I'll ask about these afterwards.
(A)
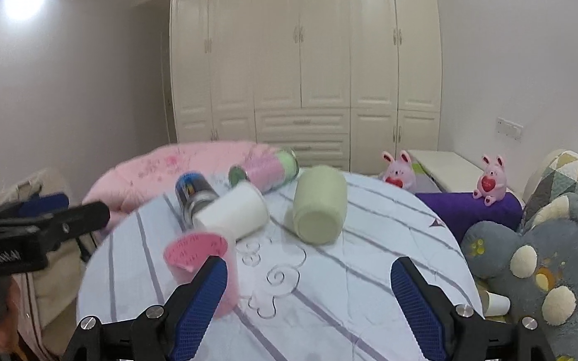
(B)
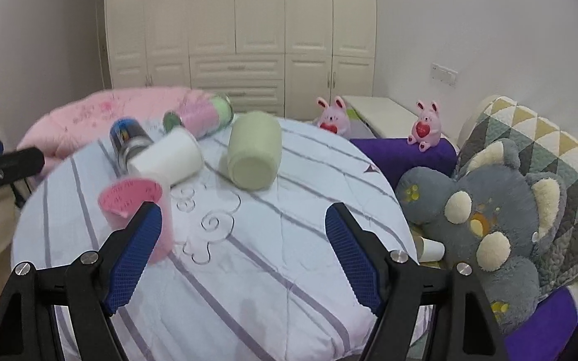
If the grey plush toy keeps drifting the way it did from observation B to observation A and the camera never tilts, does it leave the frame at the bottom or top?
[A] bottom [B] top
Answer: [A]
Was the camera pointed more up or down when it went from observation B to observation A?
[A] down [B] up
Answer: [B]
